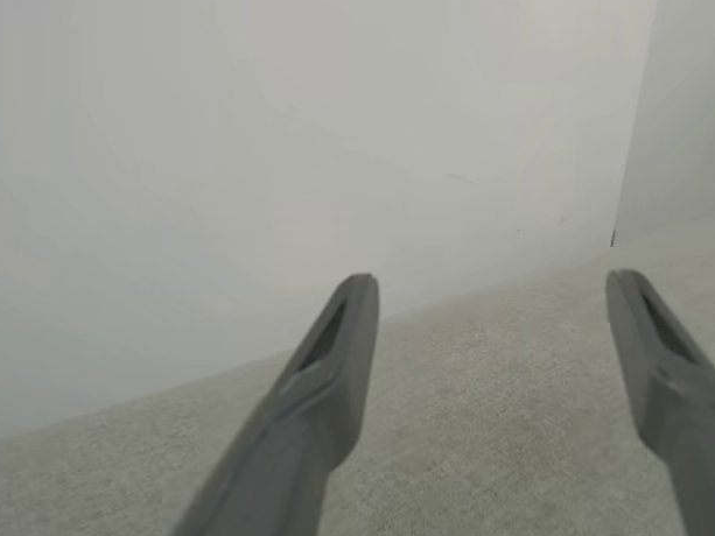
What's the depth of the spot at pixel (53, 54) in this frame? A rough figure will do.

12 inches

I need to know which of the spot at pixel (565, 119) and the spot at pixel (306, 104) is farther from the camera.

the spot at pixel (565, 119)

Depth ordering question: the spot at pixel (74, 43) in front of the spot at pixel (659, 406) relative to the camera? Reply YES or NO.

NO

Q: distance between the spot at pixel (74, 43) and the spot at pixel (659, 406)? A rough figure will do.

12 inches

Is the spot at pixel (310, 414) in excess of 8 inches from the lens? Reply YES or NO.

NO

what depth is the spot at pixel (546, 409) at
A rough figure will do.

9 inches

Estimate the distance that separates the spot at pixel (53, 54) and the spot at pixel (306, 104). A rough figure will do.

5 inches

